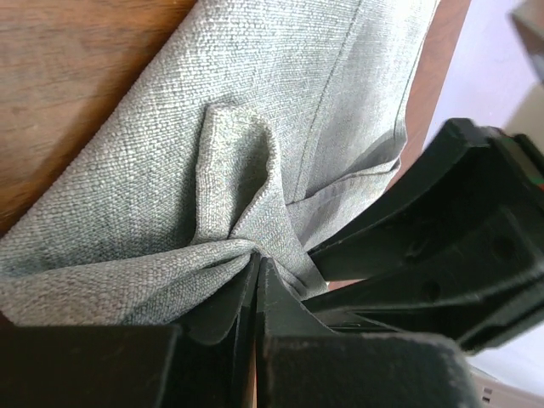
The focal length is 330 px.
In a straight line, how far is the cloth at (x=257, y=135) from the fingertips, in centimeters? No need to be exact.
6
